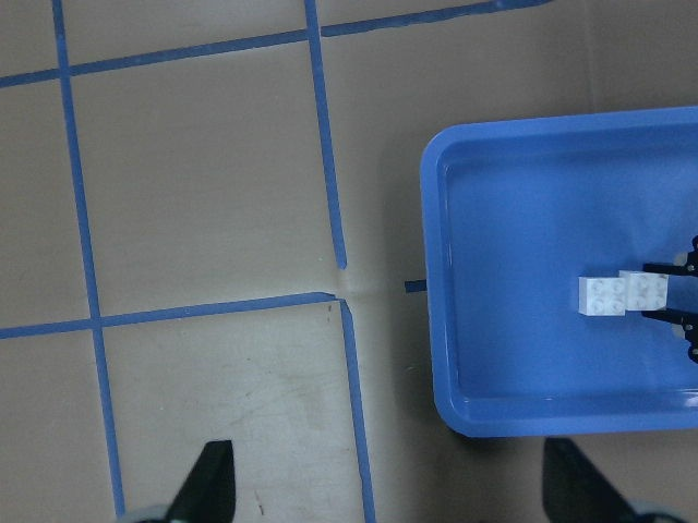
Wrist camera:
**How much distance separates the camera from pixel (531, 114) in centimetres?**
45

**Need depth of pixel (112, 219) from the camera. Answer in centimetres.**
48

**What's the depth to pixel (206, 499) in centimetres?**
12

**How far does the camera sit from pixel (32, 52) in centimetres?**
48

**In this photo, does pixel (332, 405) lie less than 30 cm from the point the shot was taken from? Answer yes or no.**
No

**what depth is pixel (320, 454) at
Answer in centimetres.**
47

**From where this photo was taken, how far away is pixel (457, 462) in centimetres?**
47

